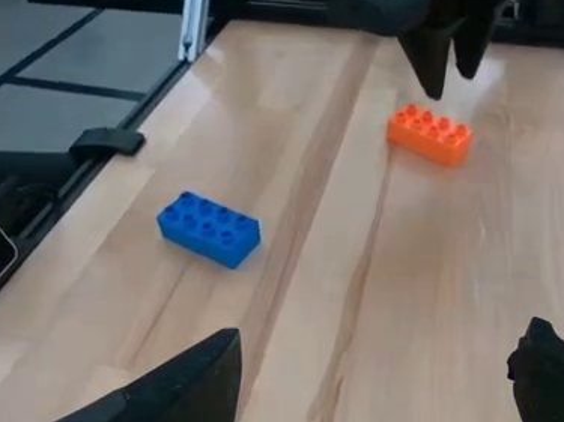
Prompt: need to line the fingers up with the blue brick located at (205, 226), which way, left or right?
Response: left

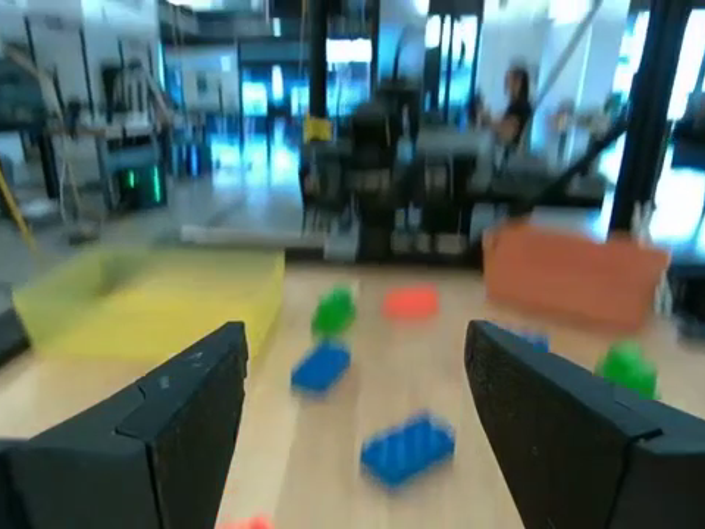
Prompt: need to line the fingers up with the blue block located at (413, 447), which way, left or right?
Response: right

